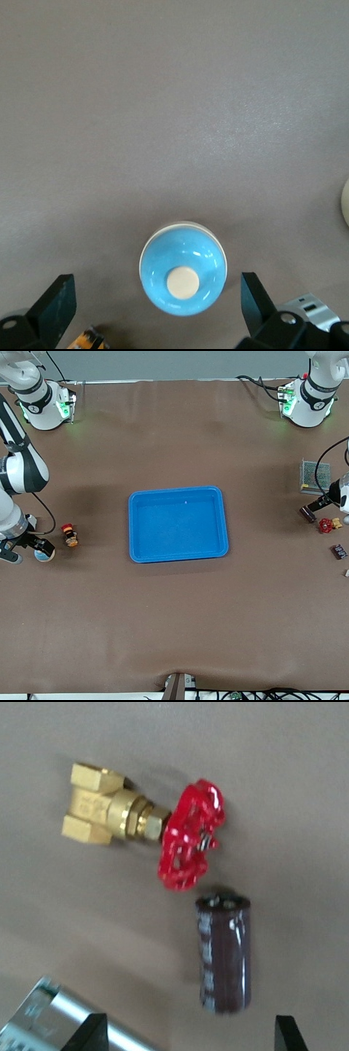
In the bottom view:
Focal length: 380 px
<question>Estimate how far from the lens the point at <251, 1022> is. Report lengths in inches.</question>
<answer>9.1 in</answer>
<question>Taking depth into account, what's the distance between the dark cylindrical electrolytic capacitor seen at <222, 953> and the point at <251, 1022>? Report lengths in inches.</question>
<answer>2.8 in</answer>
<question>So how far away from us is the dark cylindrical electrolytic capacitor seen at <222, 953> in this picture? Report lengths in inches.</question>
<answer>7.5 in</answer>
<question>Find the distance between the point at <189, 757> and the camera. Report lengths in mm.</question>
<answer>190 mm</answer>
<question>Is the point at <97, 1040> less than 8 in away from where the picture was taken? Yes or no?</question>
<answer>yes</answer>
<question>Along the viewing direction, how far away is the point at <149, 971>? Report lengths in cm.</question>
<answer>22.6 cm</answer>
